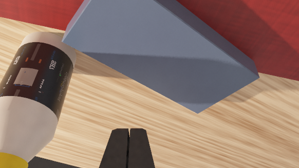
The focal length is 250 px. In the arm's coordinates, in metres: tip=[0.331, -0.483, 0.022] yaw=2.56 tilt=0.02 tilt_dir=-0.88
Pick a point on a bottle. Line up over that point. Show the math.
Bottle: pixel (25, 108)
Going straight down, the gripper lands at: (139, 11)
Error right in the image: about -0.080 m
Error up in the image: about -0.040 m
Image right, in the arm's axes = (cos(yaw), sin(yaw)) = (cos(2.56), sin(2.56)) = (-0.836, 0.549)
Image up, in the arm's axes = (-sin(yaw), cos(yaw)) = (-0.549, -0.836)
Move = error right * image right + error up * image up = -0.080 * (-0.836, 0.549) + (-0.040) * (-0.549, -0.836) = (0.089, -0.010) m
New position = tip + move = (0.331, -0.483) + (0.089, -0.010) = (0.420, -0.493) m
Distance to move = sqrt(0.089^2 + (-0.010)^2) = 0.090 m
Lined up to begin with (within 0.02 m)? 0.090 >= 0.02, so no
